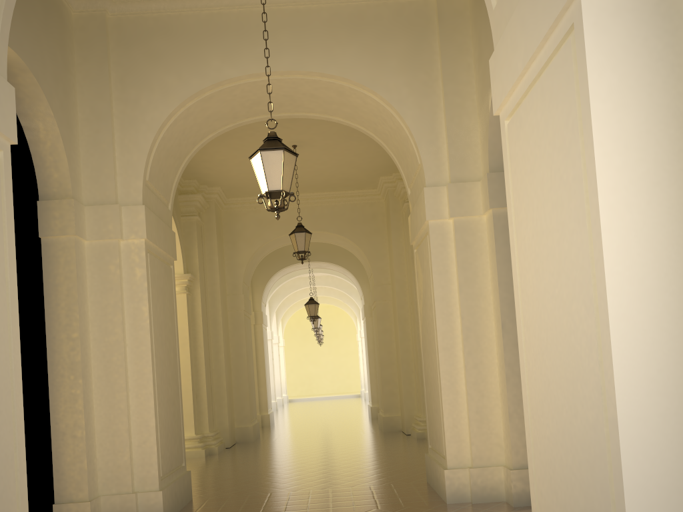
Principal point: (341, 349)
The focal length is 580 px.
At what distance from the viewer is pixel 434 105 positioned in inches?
295

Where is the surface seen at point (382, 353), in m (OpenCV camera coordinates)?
(1.12, 0.12, 15.88)

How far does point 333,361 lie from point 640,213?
3969 centimetres

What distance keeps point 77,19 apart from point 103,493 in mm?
5930

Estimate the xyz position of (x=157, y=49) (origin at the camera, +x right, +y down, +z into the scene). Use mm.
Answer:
(-2344, -3822, 7450)

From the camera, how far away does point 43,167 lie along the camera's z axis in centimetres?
690

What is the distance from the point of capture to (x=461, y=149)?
7.38 m

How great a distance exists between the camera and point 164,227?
820 centimetres

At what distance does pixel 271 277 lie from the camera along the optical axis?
67.0 ft

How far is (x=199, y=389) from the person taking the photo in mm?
13980

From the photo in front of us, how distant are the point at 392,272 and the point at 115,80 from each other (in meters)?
9.13

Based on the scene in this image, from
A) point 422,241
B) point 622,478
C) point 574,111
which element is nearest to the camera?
point 622,478

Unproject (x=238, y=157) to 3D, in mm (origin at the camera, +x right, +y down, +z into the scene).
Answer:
(-2267, -4230, 12852)

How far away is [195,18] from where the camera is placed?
24.5ft

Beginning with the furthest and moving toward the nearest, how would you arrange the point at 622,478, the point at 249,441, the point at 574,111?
the point at 249,441, the point at 574,111, the point at 622,478

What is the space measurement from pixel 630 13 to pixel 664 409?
1.99 metres

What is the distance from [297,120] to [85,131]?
4.86m

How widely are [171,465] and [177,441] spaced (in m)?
0.44

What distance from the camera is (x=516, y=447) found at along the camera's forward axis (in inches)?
274

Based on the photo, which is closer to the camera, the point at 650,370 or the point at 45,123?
the point at 650,370

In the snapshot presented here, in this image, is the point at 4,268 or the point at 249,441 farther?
the point at 249,441

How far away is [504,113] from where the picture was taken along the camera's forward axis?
166 inches

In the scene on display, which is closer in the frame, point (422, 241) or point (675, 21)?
point (675, 21)
